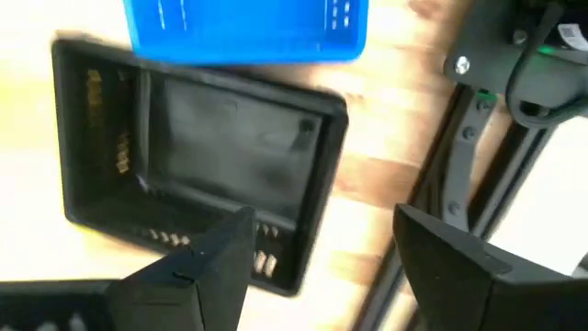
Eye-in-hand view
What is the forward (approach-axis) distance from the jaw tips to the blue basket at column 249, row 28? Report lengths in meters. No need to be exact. roughly 0.13 m
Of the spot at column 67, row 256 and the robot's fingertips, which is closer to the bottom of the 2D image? the spot at column 67, row 256
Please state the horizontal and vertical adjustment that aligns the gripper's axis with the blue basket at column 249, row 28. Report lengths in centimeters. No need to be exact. left: 5 cm / up: 7 cm
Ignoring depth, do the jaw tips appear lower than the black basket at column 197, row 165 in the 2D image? yes
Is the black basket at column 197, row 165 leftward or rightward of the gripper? left
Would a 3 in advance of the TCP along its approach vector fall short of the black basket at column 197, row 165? yes
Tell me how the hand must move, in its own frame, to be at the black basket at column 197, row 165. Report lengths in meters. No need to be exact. left: 0.10 m / down: 0.03 m / forward: 0.14 m
